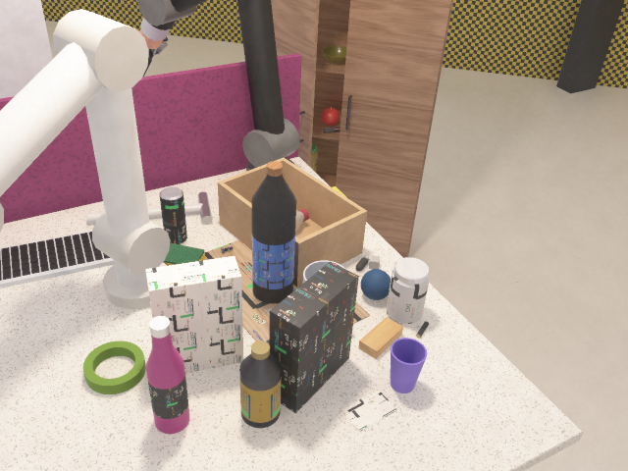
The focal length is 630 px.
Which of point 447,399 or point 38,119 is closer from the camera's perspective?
point 38,119

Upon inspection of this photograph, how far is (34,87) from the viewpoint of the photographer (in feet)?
3.083

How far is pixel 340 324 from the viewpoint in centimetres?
111.1

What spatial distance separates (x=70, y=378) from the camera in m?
1.141

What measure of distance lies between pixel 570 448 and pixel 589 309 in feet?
2.227

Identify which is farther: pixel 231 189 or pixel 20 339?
pixel 231 189

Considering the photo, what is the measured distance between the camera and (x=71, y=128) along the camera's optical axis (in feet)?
4.894

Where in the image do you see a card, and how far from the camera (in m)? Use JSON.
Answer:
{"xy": [369, 410], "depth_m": 1.116}

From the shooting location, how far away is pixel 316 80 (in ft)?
7.765

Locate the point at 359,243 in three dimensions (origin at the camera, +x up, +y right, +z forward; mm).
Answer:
(-19, 106, 1453)

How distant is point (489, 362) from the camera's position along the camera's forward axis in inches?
48.22

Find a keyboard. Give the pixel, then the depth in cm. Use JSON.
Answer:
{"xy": [14, 266], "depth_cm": 136.1}

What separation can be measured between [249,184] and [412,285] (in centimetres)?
51.3

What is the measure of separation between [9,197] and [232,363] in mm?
746

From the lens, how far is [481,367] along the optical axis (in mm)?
1213

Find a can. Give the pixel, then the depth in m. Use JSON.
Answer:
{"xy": [174, 214], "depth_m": 1.418}

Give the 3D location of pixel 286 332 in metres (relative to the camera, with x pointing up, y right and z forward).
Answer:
(-0.155, -0.045, 1.007)

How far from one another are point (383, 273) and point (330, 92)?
122.9 cm

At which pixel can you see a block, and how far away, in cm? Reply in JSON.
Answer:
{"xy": [381, 338], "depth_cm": 123.3}

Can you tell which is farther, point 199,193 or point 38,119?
point 199,193

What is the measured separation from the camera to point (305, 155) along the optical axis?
84.47 inches
